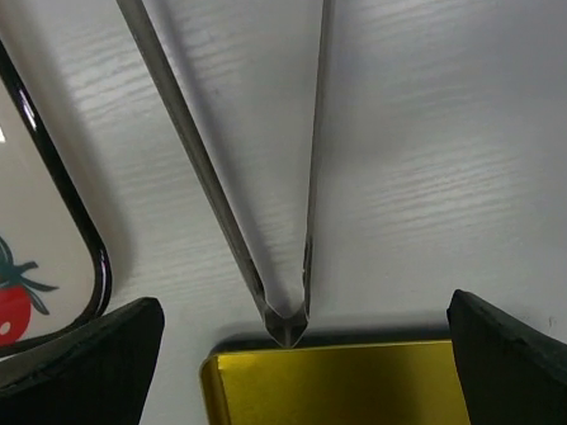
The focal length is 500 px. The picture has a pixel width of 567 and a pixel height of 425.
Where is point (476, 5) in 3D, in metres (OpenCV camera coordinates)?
(0.078, -0.083, 0.200)

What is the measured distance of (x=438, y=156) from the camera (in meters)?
0.223

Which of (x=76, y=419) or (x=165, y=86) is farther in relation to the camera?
(x=165, y=86)

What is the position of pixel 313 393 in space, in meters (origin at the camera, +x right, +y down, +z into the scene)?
(0.017, 0.101, 0.273)

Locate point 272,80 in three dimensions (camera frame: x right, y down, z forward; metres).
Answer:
(-0.005, -0.056, 0.217)

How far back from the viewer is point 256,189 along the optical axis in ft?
0.770

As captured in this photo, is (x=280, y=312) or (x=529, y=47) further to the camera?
(x=280, y=312)

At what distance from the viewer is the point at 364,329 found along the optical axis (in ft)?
0.845

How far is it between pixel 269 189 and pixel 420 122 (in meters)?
0.074

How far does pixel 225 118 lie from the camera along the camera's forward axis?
0.735 feet

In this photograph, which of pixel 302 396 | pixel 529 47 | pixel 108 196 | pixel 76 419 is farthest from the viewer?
pixel 302 396

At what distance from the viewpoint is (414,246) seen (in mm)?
239

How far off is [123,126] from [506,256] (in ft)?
0.620

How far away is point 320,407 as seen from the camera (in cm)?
27.6

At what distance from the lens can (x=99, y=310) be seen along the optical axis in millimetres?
246

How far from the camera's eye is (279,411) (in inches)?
10.96

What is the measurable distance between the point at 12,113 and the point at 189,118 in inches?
3.01

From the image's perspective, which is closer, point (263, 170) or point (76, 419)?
point (76, 419)

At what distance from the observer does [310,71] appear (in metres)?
0.215

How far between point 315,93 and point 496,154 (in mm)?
86

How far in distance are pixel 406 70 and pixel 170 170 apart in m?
0.113

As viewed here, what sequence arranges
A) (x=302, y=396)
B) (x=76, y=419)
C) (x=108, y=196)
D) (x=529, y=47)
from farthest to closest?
(x=302, y=396), (x=108, y=196), (x=529, y=47), (x=76, y=419)

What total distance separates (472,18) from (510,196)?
8.0cm
